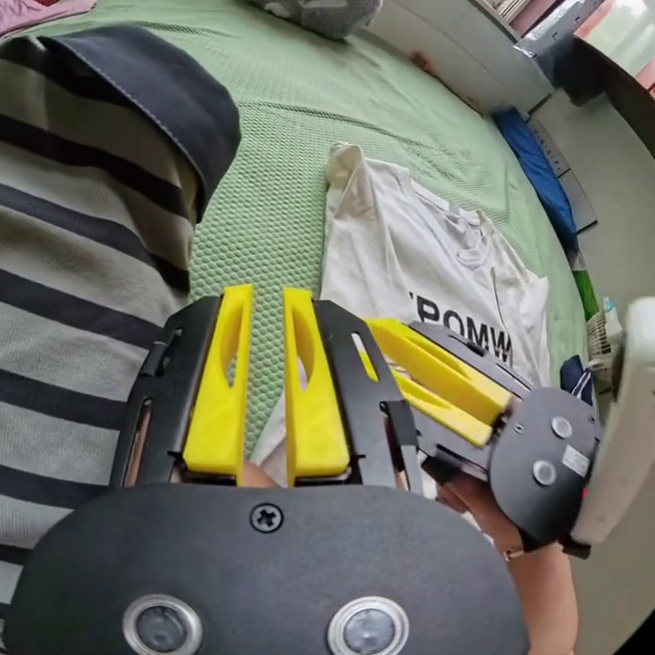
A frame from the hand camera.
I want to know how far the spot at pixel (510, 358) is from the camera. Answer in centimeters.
roughly 40.4 centimeters
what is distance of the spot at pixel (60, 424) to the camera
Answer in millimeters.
roughly 68 millimeters
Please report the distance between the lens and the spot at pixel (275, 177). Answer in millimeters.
roughly 261 millimeters
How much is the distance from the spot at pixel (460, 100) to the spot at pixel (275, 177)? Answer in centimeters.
roughly 127.2 centimeters
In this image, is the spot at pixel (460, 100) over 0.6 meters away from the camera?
yes
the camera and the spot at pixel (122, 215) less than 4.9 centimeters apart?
no
